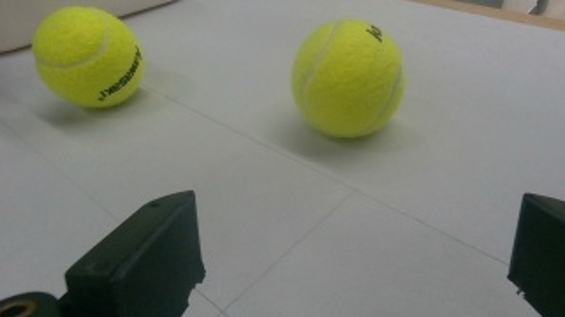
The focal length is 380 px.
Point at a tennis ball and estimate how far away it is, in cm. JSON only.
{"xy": [85, 46], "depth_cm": 23.9}
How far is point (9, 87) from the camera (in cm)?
30.7
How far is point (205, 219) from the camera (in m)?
0.194
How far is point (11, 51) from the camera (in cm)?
36.2
